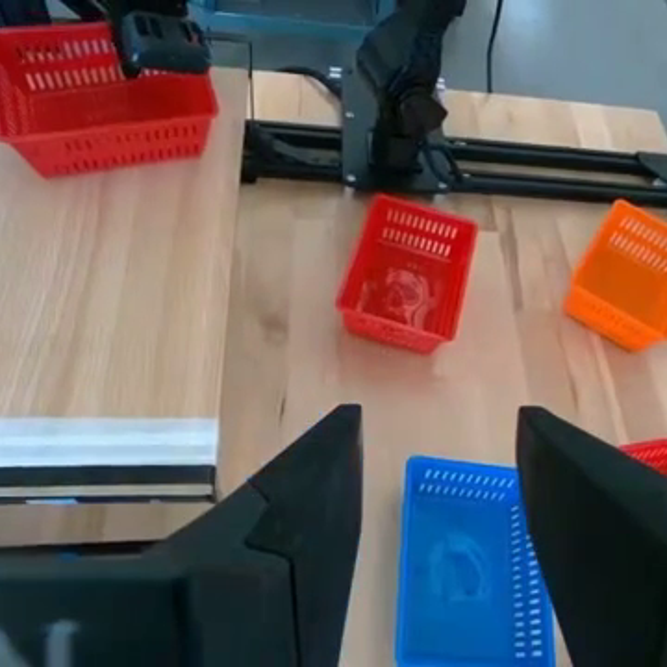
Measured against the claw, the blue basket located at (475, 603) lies right.
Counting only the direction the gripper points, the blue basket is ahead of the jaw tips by 282 millimetres.
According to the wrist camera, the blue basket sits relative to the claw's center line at 324 millimetres down.
